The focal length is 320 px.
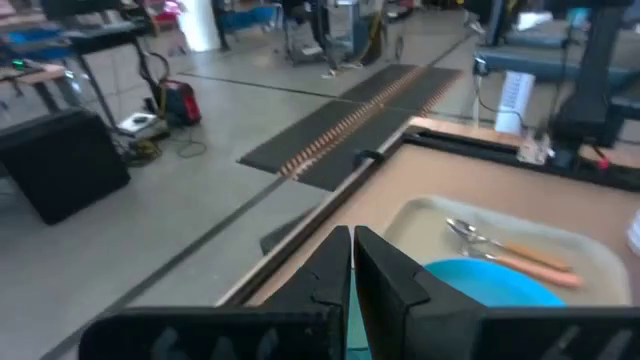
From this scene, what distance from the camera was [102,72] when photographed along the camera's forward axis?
12.855ft

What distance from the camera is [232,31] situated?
5.99m

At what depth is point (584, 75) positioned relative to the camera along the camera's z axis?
2.048 ft

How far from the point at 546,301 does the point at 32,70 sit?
10.813 ft

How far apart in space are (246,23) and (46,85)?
4.28m

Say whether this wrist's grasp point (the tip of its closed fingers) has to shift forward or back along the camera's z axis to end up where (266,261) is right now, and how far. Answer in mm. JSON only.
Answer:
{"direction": "forward", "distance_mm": 453}

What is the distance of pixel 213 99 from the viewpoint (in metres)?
4.02

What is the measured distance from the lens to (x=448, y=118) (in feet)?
9.77

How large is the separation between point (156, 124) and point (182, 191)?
1133 mm

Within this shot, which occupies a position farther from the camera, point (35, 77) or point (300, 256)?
point (35, 77)

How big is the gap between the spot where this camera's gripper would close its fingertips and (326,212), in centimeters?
56.7

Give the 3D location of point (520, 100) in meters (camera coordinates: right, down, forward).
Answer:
(1.180, -0.494, 1.918)

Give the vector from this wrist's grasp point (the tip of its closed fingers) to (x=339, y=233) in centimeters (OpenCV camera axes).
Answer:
(-0.5, -0.4, -1.1)

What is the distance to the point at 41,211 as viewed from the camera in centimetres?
228.1

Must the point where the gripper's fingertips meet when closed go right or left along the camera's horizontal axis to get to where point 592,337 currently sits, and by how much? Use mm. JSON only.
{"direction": "right", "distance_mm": 20}

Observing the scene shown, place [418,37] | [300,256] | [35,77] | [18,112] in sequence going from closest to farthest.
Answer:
1. [300,256]
2. [35,77]
3. [18,112]
4. [418,37]

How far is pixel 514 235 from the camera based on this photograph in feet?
1.89

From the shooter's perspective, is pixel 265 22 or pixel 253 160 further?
pixel 265 22

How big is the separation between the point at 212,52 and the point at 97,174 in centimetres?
413.4

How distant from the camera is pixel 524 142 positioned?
806mm

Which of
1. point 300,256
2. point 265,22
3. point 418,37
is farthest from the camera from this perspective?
point 265,22

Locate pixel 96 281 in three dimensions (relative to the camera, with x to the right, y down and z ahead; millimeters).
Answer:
(-1293, 562, 1829)

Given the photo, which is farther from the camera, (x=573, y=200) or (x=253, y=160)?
(x=253, y=160)

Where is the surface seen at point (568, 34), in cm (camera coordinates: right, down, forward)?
(81.7, -49.4, 106.5)

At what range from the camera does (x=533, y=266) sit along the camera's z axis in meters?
0.51

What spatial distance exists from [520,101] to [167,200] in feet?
8.06

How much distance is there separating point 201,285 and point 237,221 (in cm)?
49.4
